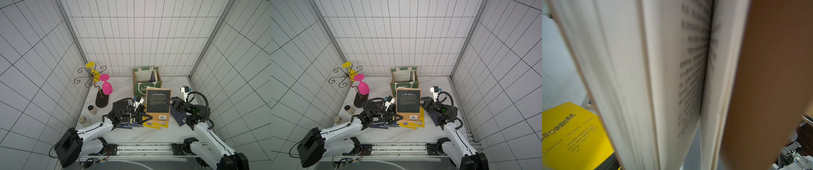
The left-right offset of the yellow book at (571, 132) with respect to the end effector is 24.6 cm to the left.
